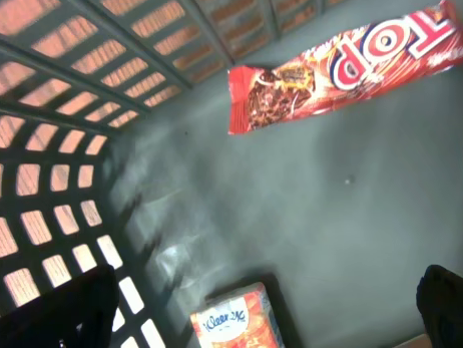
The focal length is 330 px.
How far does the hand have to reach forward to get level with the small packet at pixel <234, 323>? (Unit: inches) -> 3.3 in
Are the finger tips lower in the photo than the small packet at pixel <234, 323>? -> no
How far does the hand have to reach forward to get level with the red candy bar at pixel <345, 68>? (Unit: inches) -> 6.4 in
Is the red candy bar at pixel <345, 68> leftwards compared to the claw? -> no
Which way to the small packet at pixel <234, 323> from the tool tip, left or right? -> left
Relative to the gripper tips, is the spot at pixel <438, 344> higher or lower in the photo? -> lower
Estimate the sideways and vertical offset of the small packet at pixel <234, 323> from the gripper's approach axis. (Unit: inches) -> left by 0.8 in, down by 4.9 in
